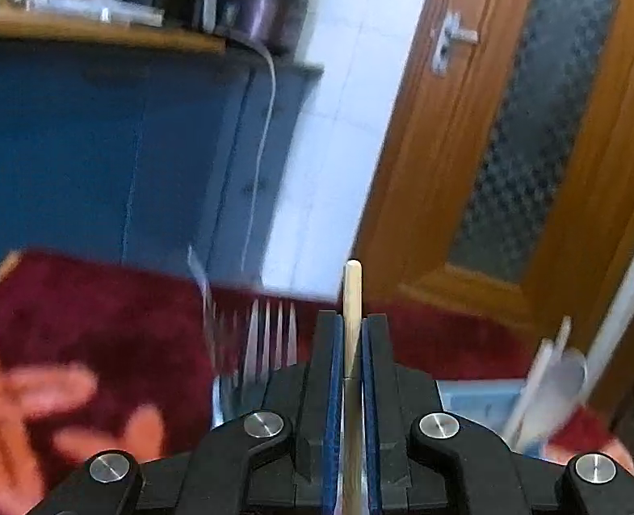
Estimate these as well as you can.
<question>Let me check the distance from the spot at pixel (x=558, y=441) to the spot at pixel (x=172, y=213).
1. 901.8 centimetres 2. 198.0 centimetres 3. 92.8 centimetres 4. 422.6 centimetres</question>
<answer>3</answer>
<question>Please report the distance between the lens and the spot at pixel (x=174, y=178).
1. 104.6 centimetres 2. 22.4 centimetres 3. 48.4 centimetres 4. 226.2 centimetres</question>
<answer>1</answer>
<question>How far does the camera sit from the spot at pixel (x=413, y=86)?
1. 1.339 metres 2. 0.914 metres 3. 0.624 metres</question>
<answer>1</answer>
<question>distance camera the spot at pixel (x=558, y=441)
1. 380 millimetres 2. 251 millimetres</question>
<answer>1</answer>
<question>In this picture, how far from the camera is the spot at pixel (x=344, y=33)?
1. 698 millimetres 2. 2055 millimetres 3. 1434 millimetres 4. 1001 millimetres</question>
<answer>3</answer>
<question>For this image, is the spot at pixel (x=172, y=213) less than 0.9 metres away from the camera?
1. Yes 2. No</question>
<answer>2</answer>
